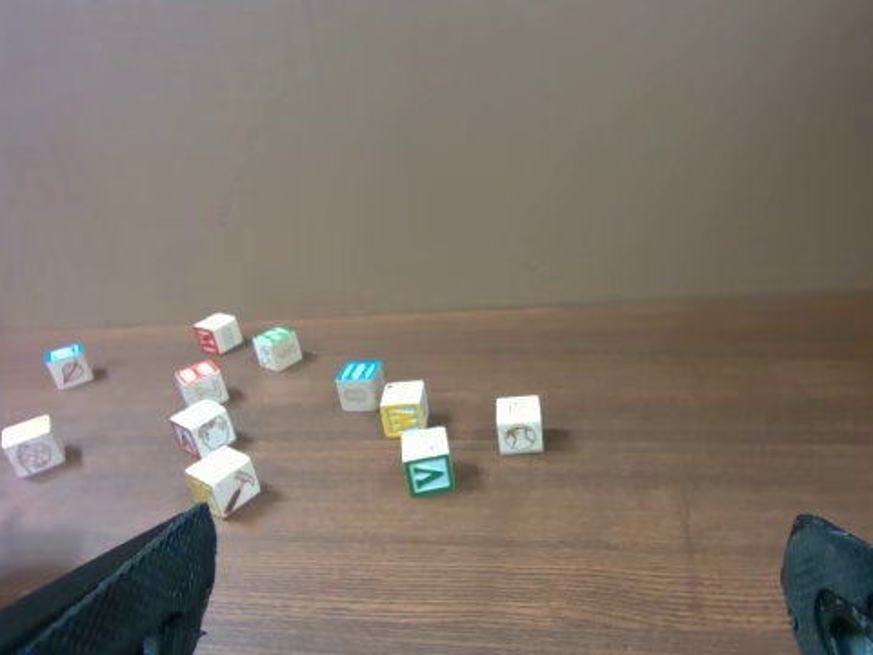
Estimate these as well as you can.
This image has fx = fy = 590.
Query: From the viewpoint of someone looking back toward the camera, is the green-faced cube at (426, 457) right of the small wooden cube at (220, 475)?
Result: No
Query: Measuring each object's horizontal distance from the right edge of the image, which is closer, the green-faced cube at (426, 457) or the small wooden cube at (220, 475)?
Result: The green-faced cube
